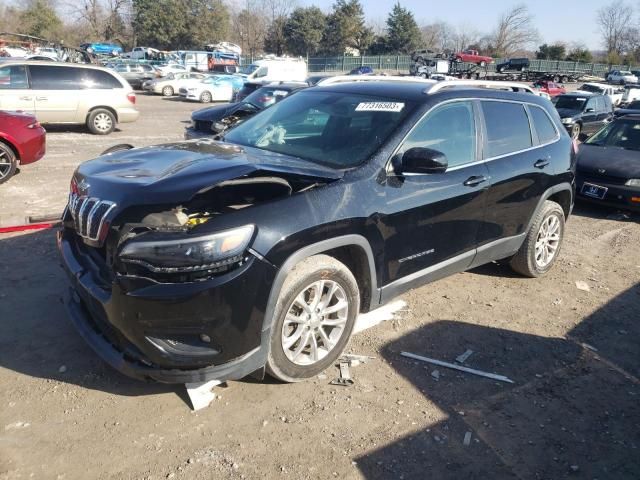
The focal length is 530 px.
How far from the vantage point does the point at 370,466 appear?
275 centimetres

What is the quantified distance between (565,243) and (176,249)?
554cm

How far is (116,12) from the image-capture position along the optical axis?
68125 millimetres

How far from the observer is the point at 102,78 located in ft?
42.3

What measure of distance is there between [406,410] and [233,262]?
142 centimetres

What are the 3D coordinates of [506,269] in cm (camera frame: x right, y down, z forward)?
(194, 31, 548)

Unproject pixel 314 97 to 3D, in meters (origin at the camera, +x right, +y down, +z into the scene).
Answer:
(-0.05, -1.21, 4.48)

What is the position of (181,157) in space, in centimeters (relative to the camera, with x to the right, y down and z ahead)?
(-93, -55, 353)

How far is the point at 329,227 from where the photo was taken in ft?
10.3

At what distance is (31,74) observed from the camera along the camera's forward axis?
470 inches

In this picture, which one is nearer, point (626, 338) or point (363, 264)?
point (363, 264)

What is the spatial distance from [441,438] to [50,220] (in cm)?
515

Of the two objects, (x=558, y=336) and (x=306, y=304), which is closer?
(x=306, y=304)

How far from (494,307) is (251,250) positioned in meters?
2.74

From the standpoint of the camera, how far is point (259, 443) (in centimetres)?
289

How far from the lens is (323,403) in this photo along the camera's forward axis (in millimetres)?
3250

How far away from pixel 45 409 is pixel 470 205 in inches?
127

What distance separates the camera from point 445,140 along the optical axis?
405 centimetres

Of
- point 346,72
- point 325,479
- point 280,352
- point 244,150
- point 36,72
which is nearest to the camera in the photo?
point 325,479

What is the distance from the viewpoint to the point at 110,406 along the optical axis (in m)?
3.11

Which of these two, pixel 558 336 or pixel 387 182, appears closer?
pixel 387 182

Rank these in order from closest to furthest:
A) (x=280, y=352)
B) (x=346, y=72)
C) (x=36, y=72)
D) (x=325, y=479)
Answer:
(x=325, y=479) < (x=280, y=352) < (x=36, y=72) < (x=346, y=72)

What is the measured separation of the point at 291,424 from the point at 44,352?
1.83 m
